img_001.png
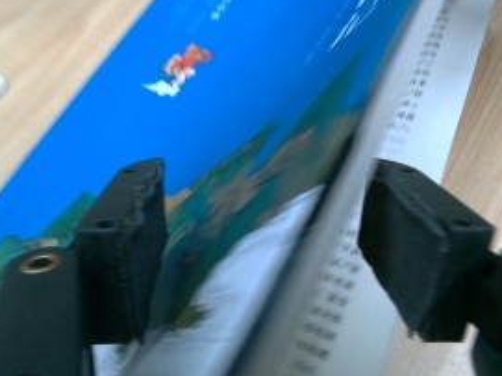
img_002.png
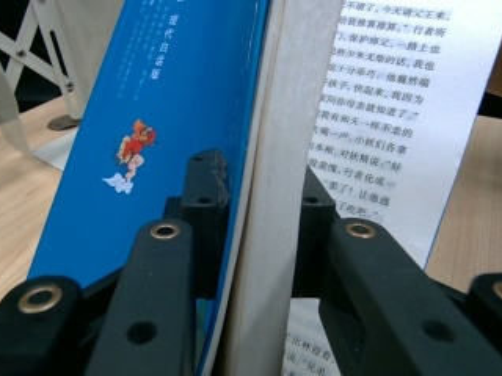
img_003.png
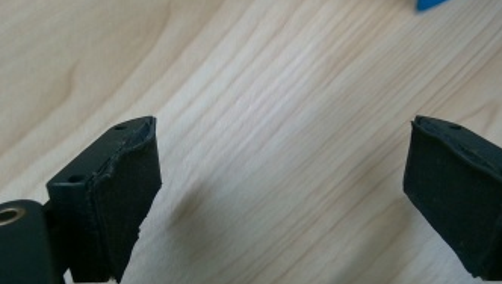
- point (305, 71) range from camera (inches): 5.1
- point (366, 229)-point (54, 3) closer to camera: point (366, 229)
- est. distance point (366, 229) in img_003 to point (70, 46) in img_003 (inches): 5.6
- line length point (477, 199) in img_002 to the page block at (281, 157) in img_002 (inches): 12.0
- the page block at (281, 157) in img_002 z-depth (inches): 3.0
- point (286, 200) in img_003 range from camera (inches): 4.3
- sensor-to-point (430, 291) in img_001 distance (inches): 3.0
